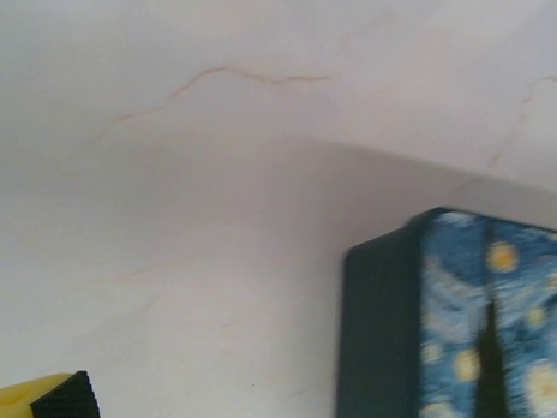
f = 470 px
The distance from the camera to the spot at (471, 121) is 297 mm.
The 3D distance between the spot at (91, 324) and the spot at (123, 309) comes to 13 mm.
Between the spot at (520, 125) and the spot at (141, 149), the object deeper in the scene is the spot at (520, 125).
The spot at (273, 119) and the spot at (141, 149) sit about 69 mm from each other.
Looking through the camera, the spot at (123, 309) is about 206 mm away.
Depth-wise, of the spot at (91, 324) and the spot at (273, 119), the nearer is the spot at (91, 324).
